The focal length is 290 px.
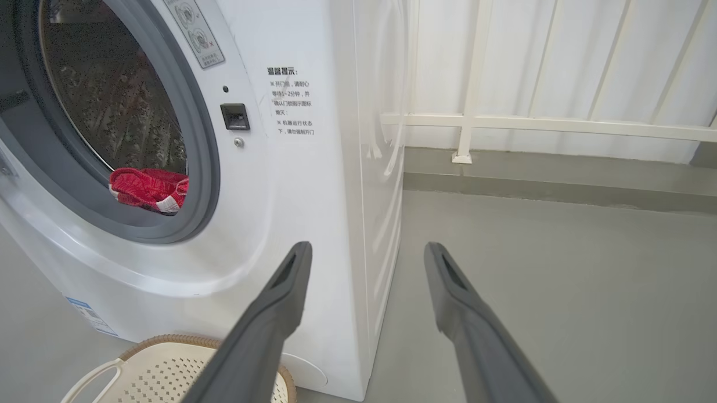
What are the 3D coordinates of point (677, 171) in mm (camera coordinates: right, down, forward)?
(1078, -102, 904)

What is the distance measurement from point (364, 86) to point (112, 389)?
52.1 cm

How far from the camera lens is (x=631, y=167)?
0.937 m

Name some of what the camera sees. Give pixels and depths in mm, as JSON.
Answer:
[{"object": "white railing", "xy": [568, 129], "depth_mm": 882}]

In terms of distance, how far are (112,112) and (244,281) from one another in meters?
0.425

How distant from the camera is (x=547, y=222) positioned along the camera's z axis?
2.623 ft

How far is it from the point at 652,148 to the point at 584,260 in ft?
2.192

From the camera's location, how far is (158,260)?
384 mm

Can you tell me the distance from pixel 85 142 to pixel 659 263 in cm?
118.5

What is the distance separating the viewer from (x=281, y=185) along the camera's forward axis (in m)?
0.240

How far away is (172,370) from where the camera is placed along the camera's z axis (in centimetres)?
44.0

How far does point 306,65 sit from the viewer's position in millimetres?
184

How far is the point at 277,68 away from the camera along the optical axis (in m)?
0.189

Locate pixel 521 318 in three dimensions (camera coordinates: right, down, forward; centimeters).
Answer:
(32.5, 23.4, 55.7)

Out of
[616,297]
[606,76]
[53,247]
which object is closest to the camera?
[53,247]

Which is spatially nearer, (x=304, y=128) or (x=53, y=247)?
(x=304, y=128)

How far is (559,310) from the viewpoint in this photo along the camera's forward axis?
0.565m

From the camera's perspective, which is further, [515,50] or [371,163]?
[515,50]
